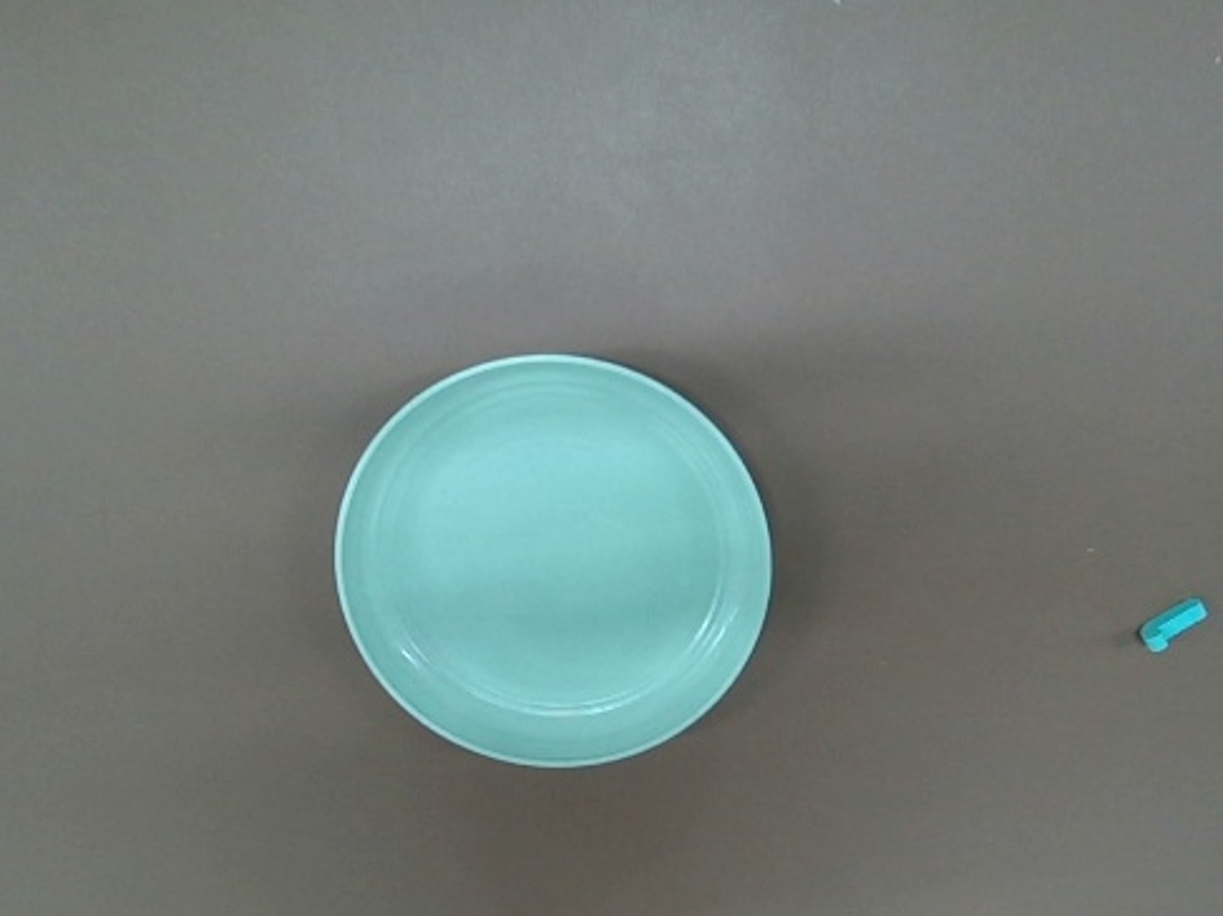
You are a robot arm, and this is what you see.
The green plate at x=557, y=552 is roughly 19.5 cm across.
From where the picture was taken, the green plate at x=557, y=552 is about 46.0 cm away.
